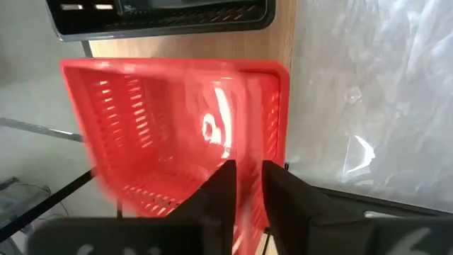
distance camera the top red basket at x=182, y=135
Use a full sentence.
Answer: As far as I can tell, the top red basket at x=182, y=135 is 236 millimetres from the camera.
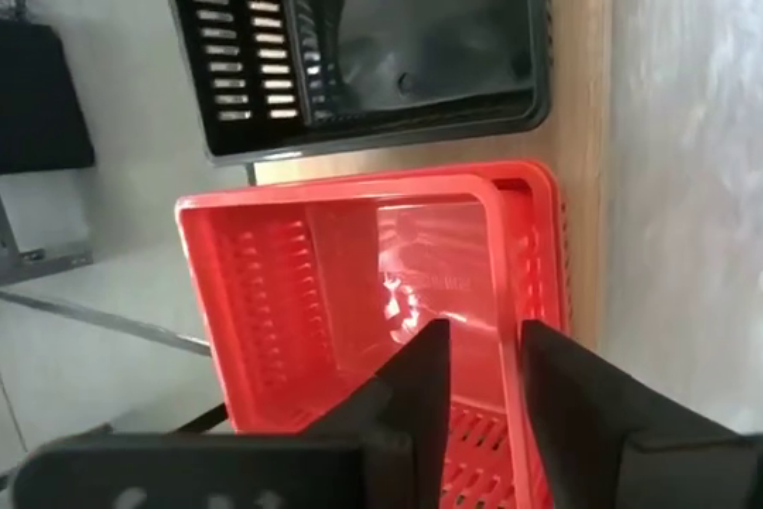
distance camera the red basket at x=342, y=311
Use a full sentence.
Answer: As far as I can tell, the red basket at x=342, y=311 is 262 millimetres from the camera.
